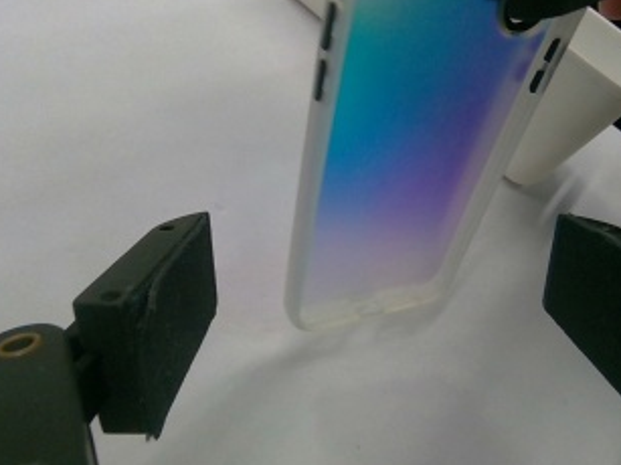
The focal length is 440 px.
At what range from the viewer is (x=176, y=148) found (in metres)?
0.230

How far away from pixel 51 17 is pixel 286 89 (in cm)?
13.8

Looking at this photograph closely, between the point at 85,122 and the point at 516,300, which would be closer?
the point at 85,122

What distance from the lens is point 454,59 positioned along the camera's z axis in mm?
114

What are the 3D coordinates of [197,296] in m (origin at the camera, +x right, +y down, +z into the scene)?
(-0.022, 0.012, 0.087)

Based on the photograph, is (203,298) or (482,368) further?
(482,368)

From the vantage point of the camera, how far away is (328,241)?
0.489 feet

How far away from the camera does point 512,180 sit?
0.304 metres

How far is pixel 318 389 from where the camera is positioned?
0.597ft

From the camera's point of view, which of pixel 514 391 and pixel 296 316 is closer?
pixel 296 316

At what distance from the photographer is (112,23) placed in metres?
0.270

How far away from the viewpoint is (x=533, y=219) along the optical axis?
0.294m

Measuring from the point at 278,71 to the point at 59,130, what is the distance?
140 mm

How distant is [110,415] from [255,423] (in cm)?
10.9

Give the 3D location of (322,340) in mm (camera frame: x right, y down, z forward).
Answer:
(6, 48, 195)

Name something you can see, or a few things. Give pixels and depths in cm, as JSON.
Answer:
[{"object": "white cup", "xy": [583, 102], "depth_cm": 24.7}]

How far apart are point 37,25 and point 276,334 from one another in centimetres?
21.7

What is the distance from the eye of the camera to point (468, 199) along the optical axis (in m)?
0.157
